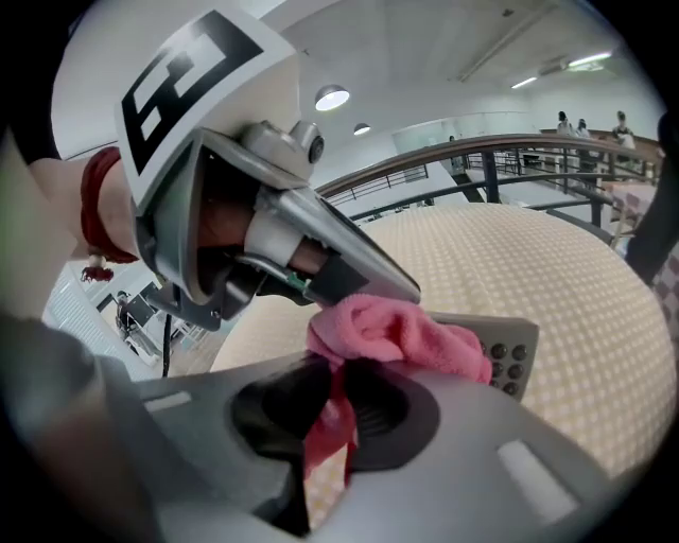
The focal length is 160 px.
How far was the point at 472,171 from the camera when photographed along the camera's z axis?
15.060 feet

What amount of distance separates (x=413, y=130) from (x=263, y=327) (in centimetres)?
811.3

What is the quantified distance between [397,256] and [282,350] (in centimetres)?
36.0

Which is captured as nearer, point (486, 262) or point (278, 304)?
point (486, 262)

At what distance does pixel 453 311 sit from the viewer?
0.700 ft

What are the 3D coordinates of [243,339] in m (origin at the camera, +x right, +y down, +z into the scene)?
(-0.273, 0.193, 0.395)

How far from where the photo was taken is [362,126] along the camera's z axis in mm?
4244

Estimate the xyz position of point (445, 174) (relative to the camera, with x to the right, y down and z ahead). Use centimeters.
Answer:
(323.9, -301.5, 397.7)

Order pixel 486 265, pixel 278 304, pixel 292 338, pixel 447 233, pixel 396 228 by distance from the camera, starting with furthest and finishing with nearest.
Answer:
1. pixel 396 228
2. pixel 278 304
3. pixel 447 233
4. pixel 292 338
5. pixel 486 265

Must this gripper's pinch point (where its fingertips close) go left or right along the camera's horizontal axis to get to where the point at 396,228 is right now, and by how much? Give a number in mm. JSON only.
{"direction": "right", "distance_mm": 217}

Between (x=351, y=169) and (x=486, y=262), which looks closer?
(x=486, y=262)

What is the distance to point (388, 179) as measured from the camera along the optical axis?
6109 millimetres

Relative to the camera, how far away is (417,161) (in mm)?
658

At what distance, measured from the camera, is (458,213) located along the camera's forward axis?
1.503 ft

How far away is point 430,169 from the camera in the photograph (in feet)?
16.41

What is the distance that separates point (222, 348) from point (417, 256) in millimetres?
614

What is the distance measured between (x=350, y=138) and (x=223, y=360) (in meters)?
7.25

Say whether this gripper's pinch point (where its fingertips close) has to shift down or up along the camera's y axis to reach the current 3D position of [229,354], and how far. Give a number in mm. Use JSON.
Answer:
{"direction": "down", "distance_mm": 176}

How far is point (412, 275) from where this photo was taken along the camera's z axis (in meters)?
0.33

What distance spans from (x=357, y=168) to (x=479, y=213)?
7.12 m

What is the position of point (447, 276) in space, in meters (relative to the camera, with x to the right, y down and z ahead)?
(0.207, 0.008, 0.276)

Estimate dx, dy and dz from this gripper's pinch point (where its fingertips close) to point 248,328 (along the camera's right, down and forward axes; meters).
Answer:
(-0.268, 0.116, 0.325)

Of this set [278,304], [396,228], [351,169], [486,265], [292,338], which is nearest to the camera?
[486,265]

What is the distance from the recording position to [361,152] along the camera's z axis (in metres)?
5.65

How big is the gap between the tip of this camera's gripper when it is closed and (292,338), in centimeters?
26.2

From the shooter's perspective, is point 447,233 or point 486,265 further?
point 447,233

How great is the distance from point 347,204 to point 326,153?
2351 millimetres
